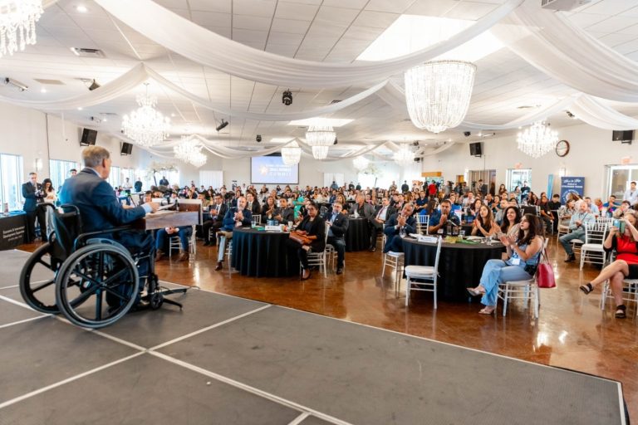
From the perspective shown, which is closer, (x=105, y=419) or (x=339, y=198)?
(x=105, y=419)

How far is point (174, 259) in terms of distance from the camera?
7.26 m

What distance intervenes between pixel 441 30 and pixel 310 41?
174 centimetres

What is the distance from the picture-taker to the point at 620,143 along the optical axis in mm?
11391

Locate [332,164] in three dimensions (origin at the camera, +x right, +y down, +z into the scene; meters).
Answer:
(0.93, -3.25, 26.12)

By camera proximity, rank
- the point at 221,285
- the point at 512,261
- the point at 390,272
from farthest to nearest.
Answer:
the point at 390,272
the point at 221,285
the point at 512,261

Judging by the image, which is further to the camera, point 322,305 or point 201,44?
point 322,305

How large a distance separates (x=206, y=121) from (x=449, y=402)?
1212 cm

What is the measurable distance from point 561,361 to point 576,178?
11792 millimetres

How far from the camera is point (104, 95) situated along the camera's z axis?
19.5 feet

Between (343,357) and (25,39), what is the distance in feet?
20.4

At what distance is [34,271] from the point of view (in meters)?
4.84

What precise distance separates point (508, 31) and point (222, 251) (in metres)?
5.10

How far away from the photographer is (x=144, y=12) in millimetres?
3184

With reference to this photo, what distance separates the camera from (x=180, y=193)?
12750 mm

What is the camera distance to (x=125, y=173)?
1875 cm

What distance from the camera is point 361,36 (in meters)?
5.03

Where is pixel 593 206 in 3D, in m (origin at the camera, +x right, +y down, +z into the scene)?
(6.04, -0.14, 8.44)

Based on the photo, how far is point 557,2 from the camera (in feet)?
11.2

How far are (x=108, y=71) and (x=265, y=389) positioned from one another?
22.5 feet

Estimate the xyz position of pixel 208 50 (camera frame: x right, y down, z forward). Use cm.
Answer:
(-101, -149, 352)

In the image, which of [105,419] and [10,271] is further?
[10,271]

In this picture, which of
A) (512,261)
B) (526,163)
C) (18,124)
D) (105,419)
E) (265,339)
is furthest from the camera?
(526,163)
